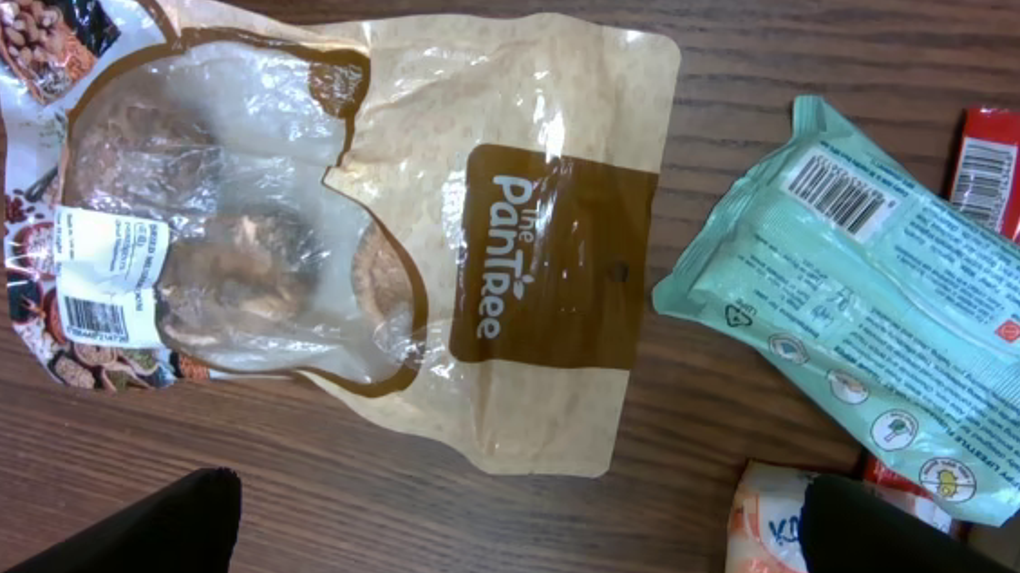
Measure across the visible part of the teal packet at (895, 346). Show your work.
Physical span: about 6.6 cm
Edges: (841, 422), (982, 227)
Span in the image = sqrt((982 - 841)^2 + (422 - 227)^2) = 241 px
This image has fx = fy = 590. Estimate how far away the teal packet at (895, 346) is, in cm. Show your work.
Depth = focal length * physical span / span in the image = 590 * 6.6 / 241 = 16.2 cm
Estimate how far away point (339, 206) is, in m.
0.20
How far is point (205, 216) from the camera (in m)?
0.20
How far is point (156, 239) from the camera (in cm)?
19.7
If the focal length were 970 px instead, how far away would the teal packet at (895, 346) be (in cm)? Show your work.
Depth = focal length * physical span / span in the image = 970 * 6.6 / 241 = 26.6 cm
